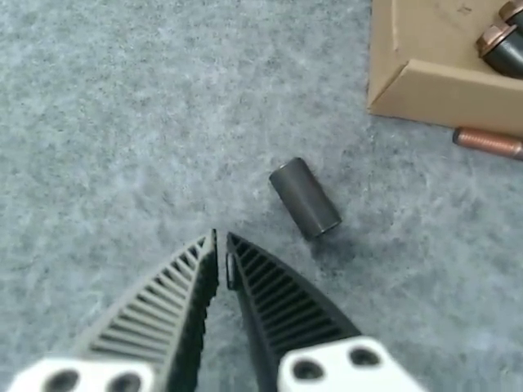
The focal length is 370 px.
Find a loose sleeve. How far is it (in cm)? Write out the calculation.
Position in the image: (305, 198)
Endpoints: (283, 165), (325, 231)
Size in the image = sqrt((325 - 283)**2 + (231 - 165)**2) = 78 px
Real size ~ 3.4 cm
Depth = focal length * real size / size in the image = 370 * 3.4 / 78 = 16.1 cm
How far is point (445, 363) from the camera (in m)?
0.161
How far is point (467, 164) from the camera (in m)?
0.187
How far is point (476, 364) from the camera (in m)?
0.162
